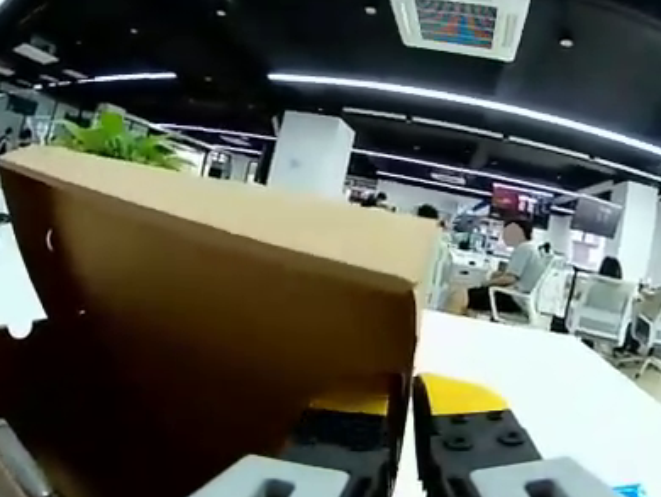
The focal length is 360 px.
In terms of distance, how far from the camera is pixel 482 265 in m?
3.095

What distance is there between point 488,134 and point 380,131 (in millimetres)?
1512

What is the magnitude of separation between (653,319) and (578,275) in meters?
0.963

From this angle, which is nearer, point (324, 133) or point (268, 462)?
point (268, 462)

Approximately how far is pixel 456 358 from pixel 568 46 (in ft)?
9.663

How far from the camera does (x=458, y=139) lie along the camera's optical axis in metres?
4.522

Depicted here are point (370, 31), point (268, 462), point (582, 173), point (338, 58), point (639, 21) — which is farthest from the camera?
point (582, 173)

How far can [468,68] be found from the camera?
3070 millimetres

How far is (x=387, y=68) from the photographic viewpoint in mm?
3506

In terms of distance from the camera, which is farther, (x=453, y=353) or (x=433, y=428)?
(x=453, y=353)

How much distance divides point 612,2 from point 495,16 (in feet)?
2.988

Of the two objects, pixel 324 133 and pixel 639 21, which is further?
pixel 324 133

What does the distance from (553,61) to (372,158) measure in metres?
2.820

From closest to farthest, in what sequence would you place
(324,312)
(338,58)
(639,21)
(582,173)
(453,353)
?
(324,312)
(453,353)
(639,21)
(338,58)
(582,173)

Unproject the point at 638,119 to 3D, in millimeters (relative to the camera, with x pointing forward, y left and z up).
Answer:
(2723, -3434, 1413)

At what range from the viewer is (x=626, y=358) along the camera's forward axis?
2.487 m

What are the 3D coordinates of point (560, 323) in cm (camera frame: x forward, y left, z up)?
(298.3, -224.2, -80.9)

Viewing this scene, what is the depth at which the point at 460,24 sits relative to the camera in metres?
2.125

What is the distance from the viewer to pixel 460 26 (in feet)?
7.018

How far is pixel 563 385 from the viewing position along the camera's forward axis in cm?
50.9

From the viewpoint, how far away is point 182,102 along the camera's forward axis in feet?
16.351

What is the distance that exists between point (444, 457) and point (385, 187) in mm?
4867

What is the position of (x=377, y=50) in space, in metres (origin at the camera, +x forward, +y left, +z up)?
(3.158, -0.409, 1.975)
